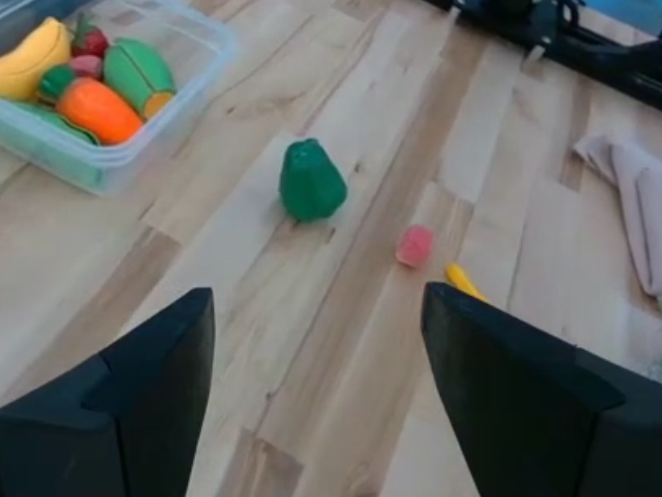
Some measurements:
Viewing the camera frame correctly, on which side of the gripper is the yellow banana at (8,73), left or right?

Left

If every pixel's x is replaced by image width minus x, does the fruit at (138,75) then sit to the right or left of the yellow banana?

Left

Would a leftward sideways sweep of the gripper, in the camera's view, be the direction that could clip the fruit at (138,75)?

Yes

